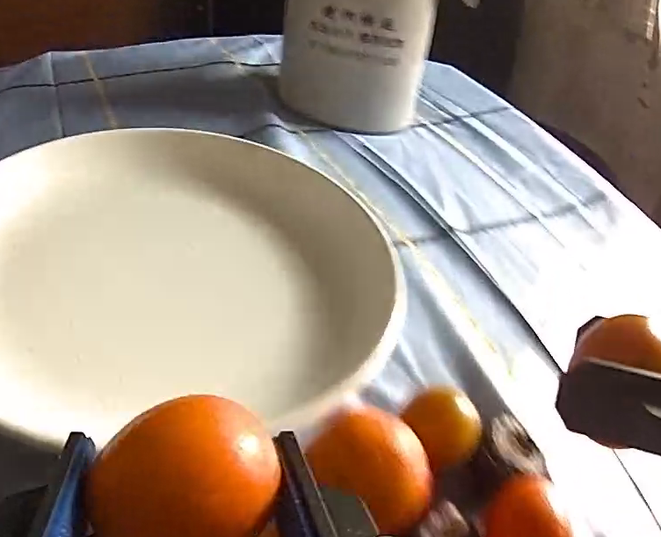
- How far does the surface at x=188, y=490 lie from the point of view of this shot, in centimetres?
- Roughly 8.7 cm
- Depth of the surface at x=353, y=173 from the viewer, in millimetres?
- Roughly 428 mm
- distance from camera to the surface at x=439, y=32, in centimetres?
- Roughly 134.4 cm
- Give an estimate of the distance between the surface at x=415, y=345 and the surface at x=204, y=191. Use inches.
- Roughly 6.6 in
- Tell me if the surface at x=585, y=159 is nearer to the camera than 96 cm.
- No
